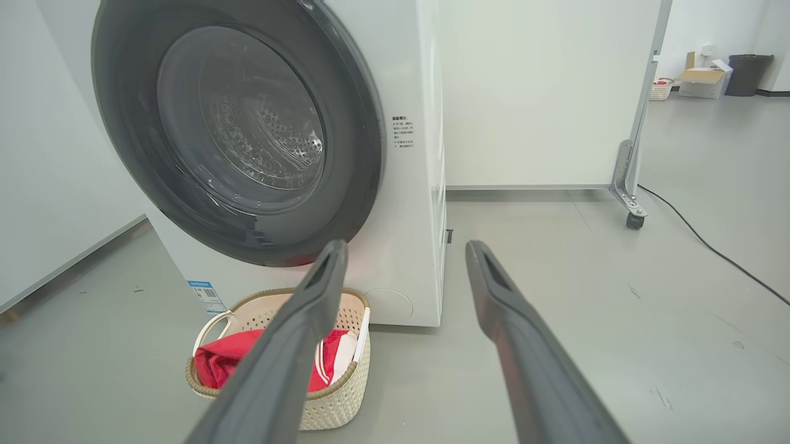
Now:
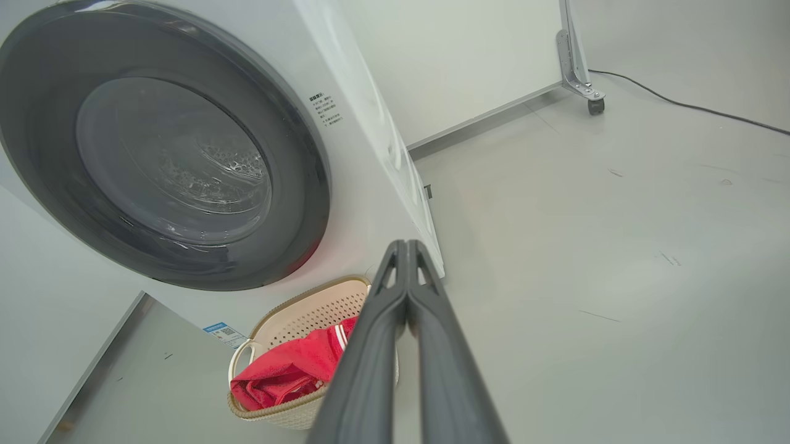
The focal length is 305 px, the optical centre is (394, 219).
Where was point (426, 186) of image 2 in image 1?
[448, 230]
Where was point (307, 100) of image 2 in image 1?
[390, 116]
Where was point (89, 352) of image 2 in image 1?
[66, 255]
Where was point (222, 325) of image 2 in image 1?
[207, 285]
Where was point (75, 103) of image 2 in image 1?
[175, 31]
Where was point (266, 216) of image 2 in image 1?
[299, 203]
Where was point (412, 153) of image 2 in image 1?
[447, 193]
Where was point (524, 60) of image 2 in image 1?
[582, 152]
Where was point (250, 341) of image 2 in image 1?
[230, 314]
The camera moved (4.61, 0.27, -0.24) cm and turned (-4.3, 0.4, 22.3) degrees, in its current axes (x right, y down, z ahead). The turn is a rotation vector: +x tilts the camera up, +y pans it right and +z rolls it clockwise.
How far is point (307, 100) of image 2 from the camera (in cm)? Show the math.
Same point in image 1: (390, 116)
Lens distortion: small
Without the rotation = (390, 116) rotated by (4.3, -0.4, -22.3) degrees = (343, 100)
Parallax in x = 343 - 307 = 36 px
Pixels from centre = 343 - 394 = -51 px
Depth = (focal length * move right - pixels from centre * move ahead) / parallax = (305 * 4.61 - (-51) * (-0.24)) / 36 = (1406.05 - 12.24) / 36 = 1393.81 / 36 = 38.7 cm
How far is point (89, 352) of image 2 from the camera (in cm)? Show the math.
Same point in image 1: (66, 255)
Lens distortion: too large to triangulate
Estimated depth: about 92.0 cm
